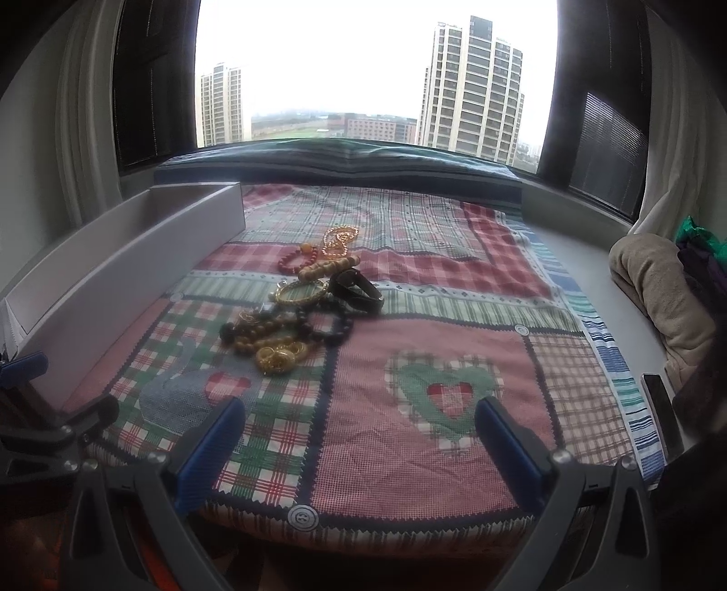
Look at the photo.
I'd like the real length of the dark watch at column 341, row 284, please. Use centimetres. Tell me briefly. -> Approximately 7.2 centimetres.
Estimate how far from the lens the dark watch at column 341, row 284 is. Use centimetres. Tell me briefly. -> About 34.1 centimetres from the camera.
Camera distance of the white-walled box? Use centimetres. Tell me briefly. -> That's 25.8 centimetres.
